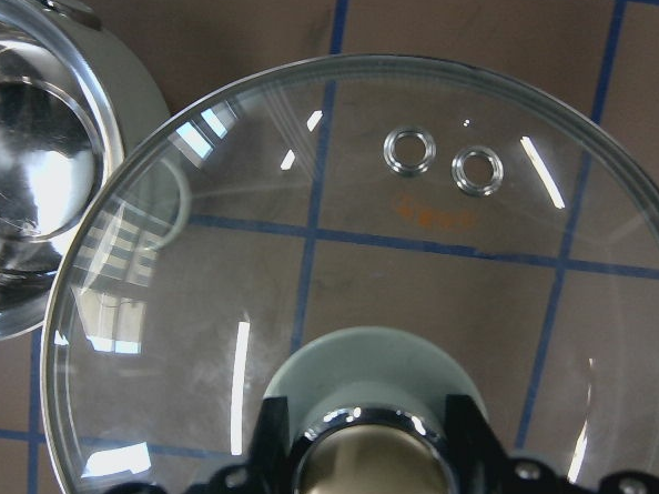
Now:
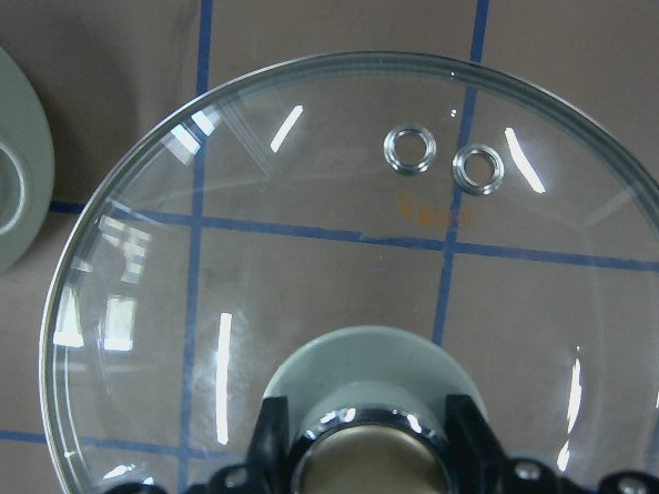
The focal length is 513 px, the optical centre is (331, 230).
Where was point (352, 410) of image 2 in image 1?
moved
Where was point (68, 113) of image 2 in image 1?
hidden
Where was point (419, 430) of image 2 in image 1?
moved
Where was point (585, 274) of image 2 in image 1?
out of view
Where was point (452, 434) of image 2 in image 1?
on the gripper
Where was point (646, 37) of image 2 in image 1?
out of view
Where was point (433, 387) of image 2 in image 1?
moved
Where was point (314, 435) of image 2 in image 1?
moved
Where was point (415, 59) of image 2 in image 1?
moved
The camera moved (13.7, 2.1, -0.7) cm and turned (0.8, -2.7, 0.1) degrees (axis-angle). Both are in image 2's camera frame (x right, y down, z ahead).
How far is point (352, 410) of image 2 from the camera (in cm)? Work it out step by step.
In image 1: it moved, so can't triangulate
Depth ≈ 13.1 cm
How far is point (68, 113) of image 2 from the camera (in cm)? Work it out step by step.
In image 1: hidden, so can't triangulate
Depth ≈ 45.9 cm
